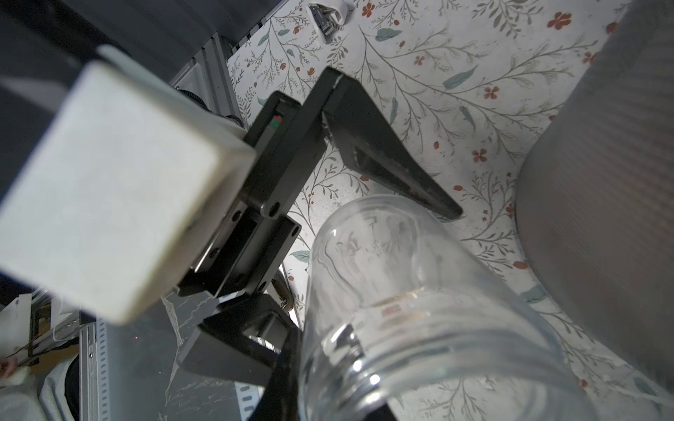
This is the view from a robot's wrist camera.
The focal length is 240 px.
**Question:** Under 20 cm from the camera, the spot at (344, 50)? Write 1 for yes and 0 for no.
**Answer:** 0

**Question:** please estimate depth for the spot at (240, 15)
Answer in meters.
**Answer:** The depth is 0.450 m.

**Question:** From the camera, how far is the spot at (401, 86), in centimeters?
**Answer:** It's roughly 28.5 cm from the lens.

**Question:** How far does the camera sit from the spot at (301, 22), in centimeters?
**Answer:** Around 36.9 cm.

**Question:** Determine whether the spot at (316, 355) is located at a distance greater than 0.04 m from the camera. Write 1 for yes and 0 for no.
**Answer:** 1

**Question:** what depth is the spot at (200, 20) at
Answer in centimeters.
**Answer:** Somewhere near 43.9 cm.

